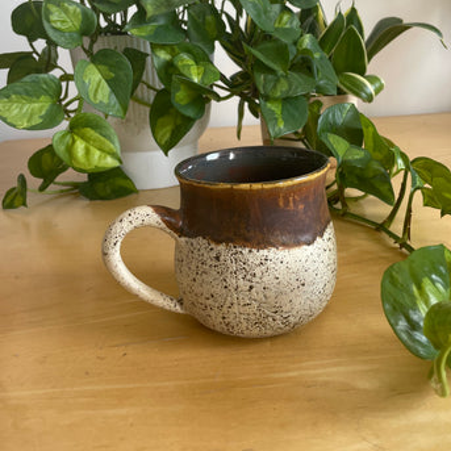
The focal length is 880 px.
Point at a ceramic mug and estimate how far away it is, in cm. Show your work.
Position in the image: (242, 241)
Edge pixels: (111, 270), (332, 222)
Apparent size = √((332 − 111)² + (270 − 222)²) = 226 px
True size ≈ 12.4 cm
Depth = focal length × true size ÷ apparent size = 880 × 12.4 ÷ 226 = 48.3 cm
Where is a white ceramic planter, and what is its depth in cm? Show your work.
Position in the image: (138, 126)
Edge pixels: (112, 36), (167, 187)
Apparent size = √((167 − 112)² + (187 − 36)²) = 161 px
True size ≈ 14.9 cm
Depth = focal length × true size ÷ apparent size = 880 × 14.9 ÷ 161 = 81.4 cm
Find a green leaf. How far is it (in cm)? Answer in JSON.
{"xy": [431, 291], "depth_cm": 43.7}
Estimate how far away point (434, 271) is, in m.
0.441
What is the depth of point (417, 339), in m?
0.431
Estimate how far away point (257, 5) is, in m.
0.575
